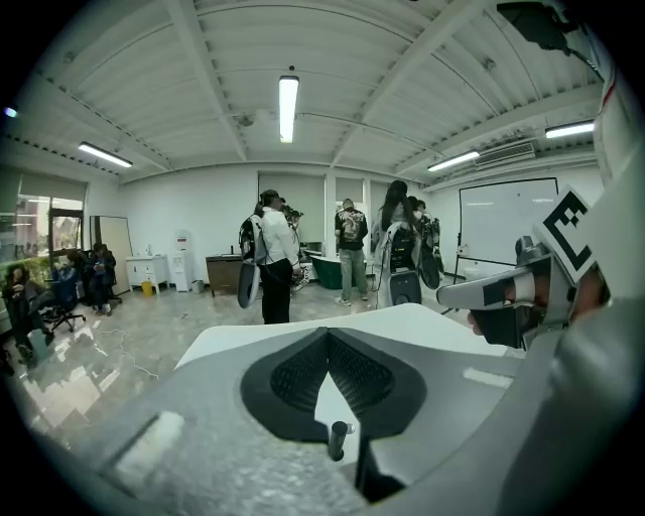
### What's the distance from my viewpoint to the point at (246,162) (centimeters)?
274.8

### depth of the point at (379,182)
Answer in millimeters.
3721

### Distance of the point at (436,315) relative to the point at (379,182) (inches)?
148.8

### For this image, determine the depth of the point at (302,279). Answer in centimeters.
137.4

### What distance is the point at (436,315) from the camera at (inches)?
33.0

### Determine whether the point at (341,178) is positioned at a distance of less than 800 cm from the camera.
yep

